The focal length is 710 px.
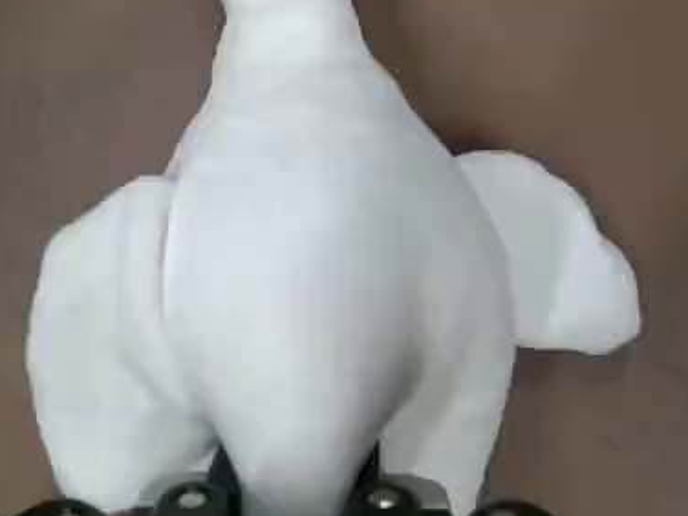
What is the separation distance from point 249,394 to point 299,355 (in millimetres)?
11

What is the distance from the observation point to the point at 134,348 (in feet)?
0.46

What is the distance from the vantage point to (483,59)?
207 mm

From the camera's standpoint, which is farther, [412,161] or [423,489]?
[412,161]

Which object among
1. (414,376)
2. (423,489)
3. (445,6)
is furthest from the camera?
(445,6)

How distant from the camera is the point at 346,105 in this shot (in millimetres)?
144

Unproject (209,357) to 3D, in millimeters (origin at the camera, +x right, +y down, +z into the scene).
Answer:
(-24, 18, 130)

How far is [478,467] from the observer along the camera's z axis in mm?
157

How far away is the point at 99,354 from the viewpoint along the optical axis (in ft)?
0.48

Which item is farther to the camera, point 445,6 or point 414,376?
point 445,6

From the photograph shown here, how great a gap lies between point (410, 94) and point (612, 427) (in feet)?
0.39

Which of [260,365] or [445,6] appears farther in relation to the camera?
[445,6]

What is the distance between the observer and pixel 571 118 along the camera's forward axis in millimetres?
209

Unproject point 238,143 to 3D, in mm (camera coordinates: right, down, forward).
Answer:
(-21, -23, 140)

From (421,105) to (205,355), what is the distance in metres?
0.11

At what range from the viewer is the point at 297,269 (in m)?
0.13

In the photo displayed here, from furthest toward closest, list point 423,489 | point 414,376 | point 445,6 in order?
point 445,6, point 414,376, point 423,489

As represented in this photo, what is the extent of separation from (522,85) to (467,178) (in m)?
0.06

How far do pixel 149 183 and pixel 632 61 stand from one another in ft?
0.48

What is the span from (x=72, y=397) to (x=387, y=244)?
72 mm

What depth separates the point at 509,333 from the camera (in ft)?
0.53

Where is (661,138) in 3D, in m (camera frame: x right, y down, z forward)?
(0.095, -0.036, 0.209)

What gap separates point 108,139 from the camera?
21.4 centimetres
